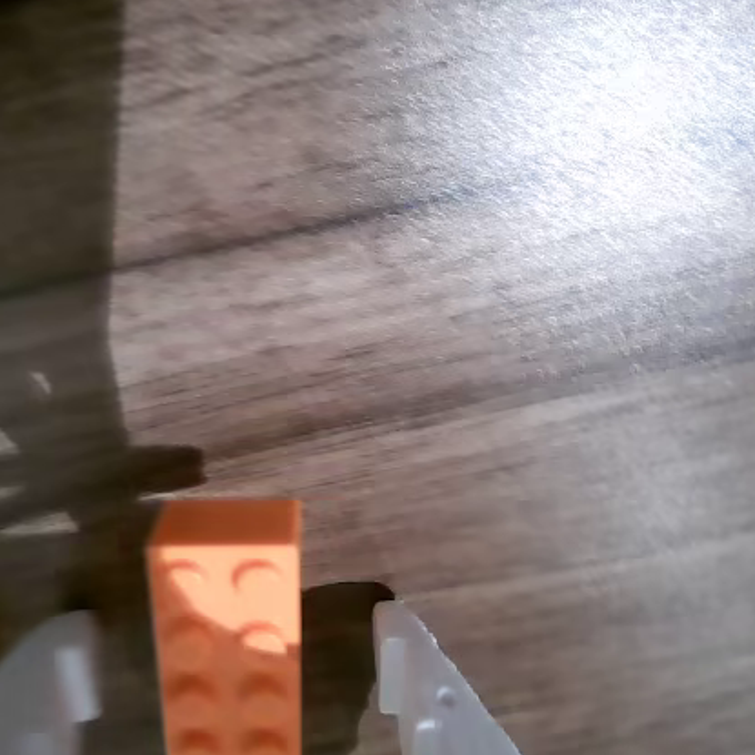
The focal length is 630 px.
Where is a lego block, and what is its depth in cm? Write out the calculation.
Pixel: (222, 555)
Edges: (157, 639), (299, 637)
Size in the image = sqrt((299 - 157)^2 + (639 - 637)^2) = 142 px
Physical size ≈ 1.8 cm
Depth = focal length * physical size / size in the image = 630 * 1.8 / 142 = 8.0 cm
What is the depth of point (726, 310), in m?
0.08
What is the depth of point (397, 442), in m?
0.09
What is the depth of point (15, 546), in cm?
9.1
